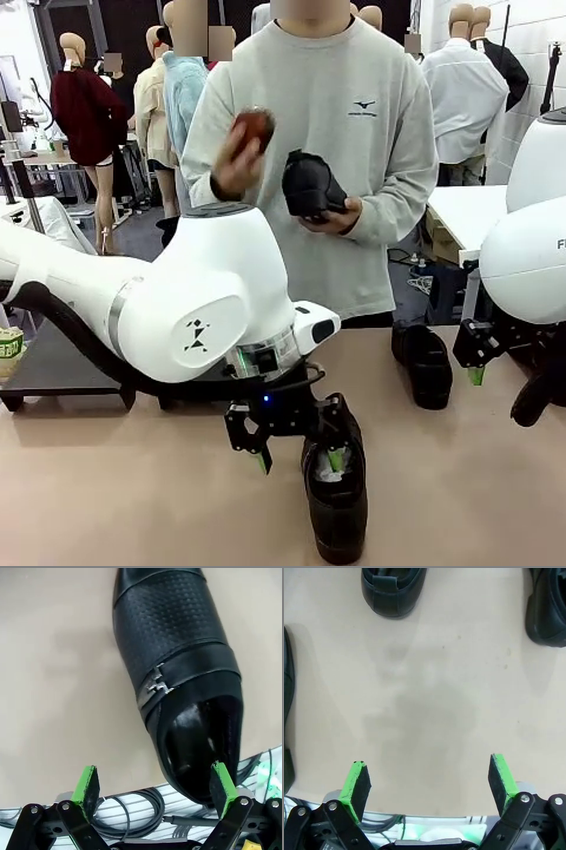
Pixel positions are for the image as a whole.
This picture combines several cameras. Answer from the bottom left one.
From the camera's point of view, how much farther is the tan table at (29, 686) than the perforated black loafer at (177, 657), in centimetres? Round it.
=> 6
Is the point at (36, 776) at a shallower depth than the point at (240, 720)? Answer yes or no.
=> no
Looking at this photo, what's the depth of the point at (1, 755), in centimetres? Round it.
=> 23
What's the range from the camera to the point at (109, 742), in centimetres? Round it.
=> 24
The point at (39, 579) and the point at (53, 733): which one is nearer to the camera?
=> point at (39, 579)
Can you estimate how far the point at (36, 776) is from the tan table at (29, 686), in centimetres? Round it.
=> 12
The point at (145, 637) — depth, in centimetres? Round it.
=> 16
